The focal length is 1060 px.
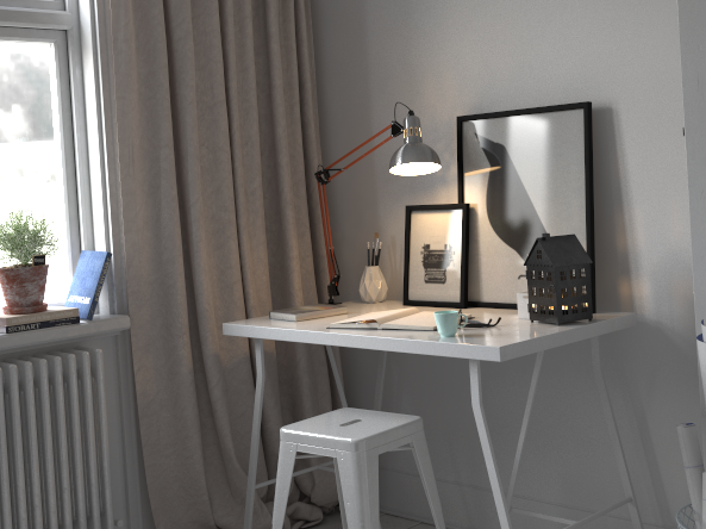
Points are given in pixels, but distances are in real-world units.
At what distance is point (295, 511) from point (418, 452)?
937 millimetres

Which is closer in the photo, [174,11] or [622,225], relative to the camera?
[622,225]

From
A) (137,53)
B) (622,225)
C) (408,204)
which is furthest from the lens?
(408,204)

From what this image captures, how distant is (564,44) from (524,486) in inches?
55.1

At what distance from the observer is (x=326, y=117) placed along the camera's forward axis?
154 inches

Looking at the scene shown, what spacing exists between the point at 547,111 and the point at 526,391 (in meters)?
0.89

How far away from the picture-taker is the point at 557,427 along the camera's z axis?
10.9 ft

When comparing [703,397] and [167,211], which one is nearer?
[703,397]

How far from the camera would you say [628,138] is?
305 centimetres

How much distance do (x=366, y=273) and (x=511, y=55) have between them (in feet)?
2.96

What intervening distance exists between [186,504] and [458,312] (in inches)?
47.1

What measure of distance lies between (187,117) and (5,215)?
651mm

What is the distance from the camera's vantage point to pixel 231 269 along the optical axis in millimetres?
3566

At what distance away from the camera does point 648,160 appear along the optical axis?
3008mm

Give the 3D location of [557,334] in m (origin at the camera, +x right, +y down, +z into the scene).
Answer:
(0.53, 0.18, 2.77)

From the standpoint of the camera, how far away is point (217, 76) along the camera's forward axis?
352 cm

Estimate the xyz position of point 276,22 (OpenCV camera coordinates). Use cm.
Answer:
(-27, -86, 369)

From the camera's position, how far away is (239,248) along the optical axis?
11.8 ft

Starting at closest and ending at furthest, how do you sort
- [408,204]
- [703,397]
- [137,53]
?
[703,397] < [137,53] < [408,204]

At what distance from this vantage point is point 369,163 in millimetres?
3777

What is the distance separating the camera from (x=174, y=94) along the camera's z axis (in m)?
3.43

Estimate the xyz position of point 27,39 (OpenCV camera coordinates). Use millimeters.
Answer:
(-1030, -710, 3284)

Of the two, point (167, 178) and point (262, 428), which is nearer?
point (167, 178)
